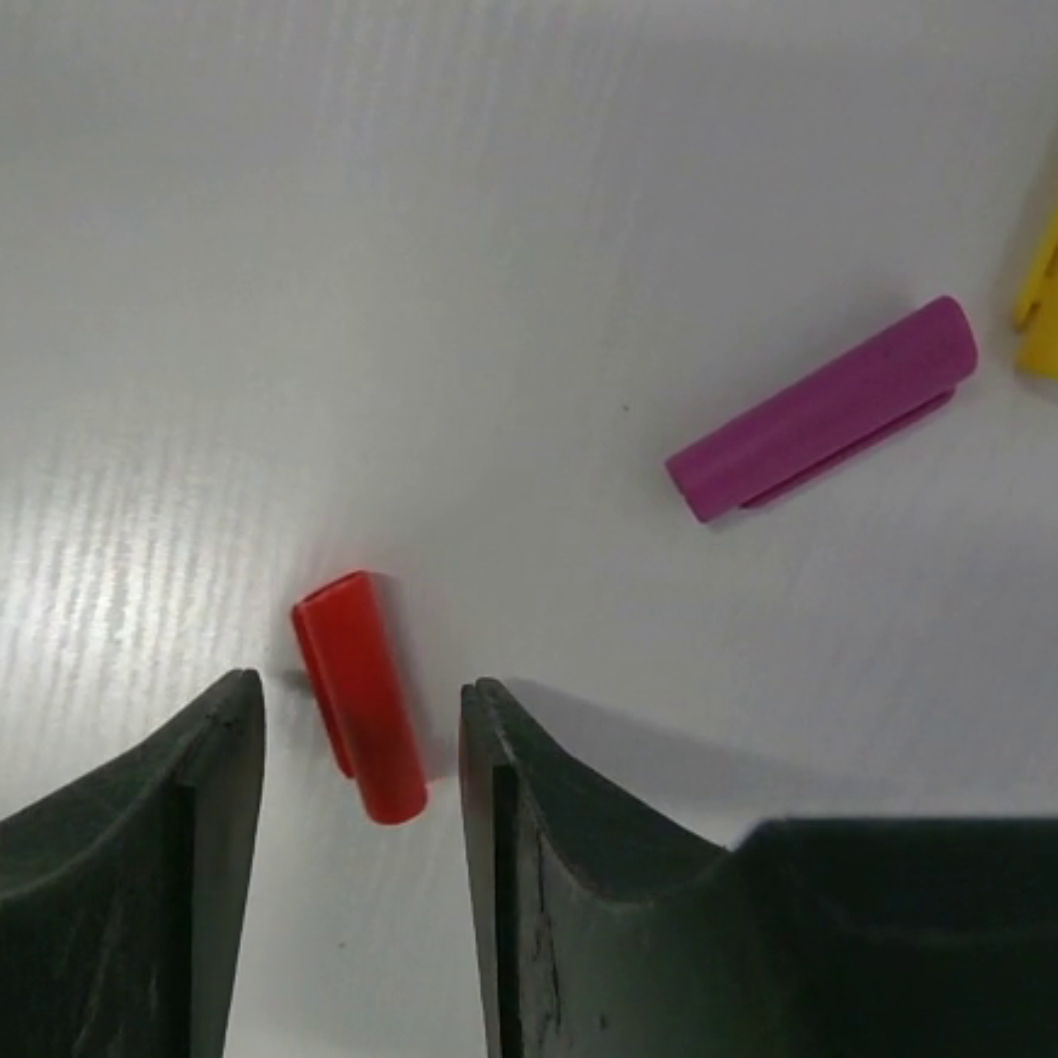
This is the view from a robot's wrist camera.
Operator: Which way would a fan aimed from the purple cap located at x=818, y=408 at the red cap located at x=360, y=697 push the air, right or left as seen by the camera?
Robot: left
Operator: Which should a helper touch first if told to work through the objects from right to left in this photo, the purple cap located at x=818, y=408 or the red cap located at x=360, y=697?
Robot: the purple cap
